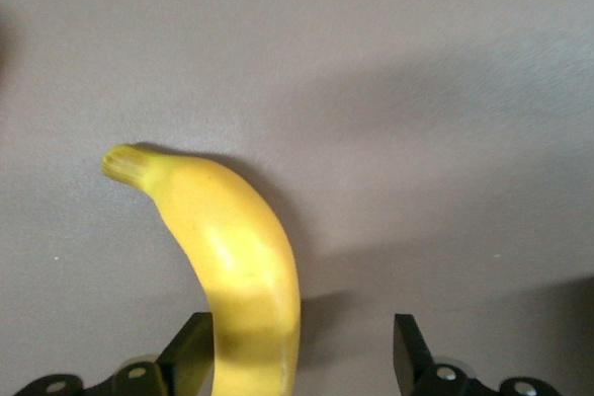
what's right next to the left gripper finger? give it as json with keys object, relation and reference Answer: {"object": "banana", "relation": "next to", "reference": "left gripper finger"}
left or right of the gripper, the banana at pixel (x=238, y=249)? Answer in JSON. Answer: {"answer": "left"}
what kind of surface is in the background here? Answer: a plain grey surface
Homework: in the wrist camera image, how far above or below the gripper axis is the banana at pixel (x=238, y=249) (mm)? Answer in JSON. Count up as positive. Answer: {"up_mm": 42}
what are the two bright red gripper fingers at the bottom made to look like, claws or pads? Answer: the gripper fingers aren't red, they're black.
